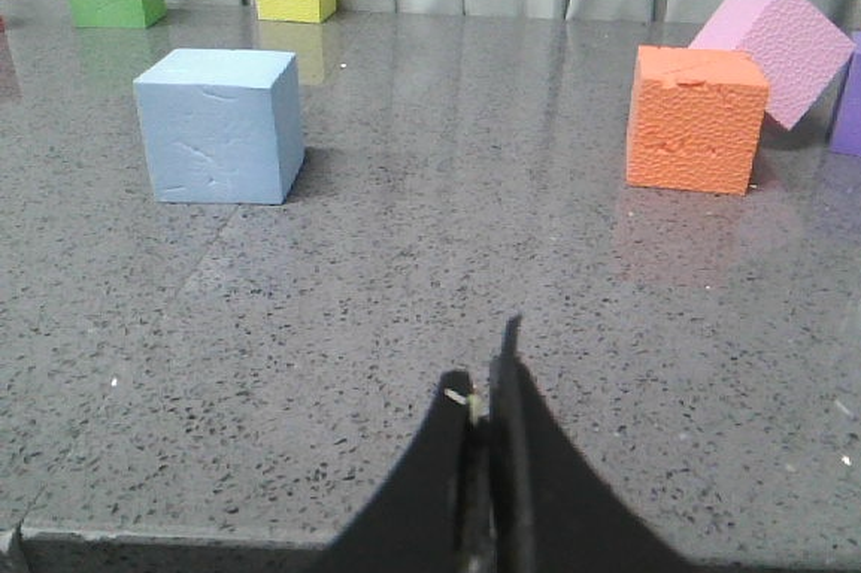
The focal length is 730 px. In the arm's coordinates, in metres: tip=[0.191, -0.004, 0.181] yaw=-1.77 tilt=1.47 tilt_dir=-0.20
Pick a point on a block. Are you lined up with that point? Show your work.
Block: at (220, 120)
Going straight down, the gripper lands: below the image
Offset right in the image ≈ -0.118 m
Offset up in the image ≈ 0.230 m
Image right, in the arm's axes = (cos(yaw), sin(yaw)) = (cos(-1.77), sin(-1.77)) = (-0.198, -0.980)
Image up, in the arm's axes = (-sin(yaw), cos(yaw)) = (0.980, -0.198)
Move = offset right × image right + offset up × image up = -0.118 × (-0.198, -0.980) + 0.230 × (0.980, -0.198) = (0.249, 0.070) m
New position = tip + move = (0.191, -0.004) + (0.249, 0.070) = (0.440, 0.066) m
Length of the move = √(0.249² + 0.070²) = 0.259 m
Lined up (within 0.02 m)? 0.259 ≥ 0.02, so no
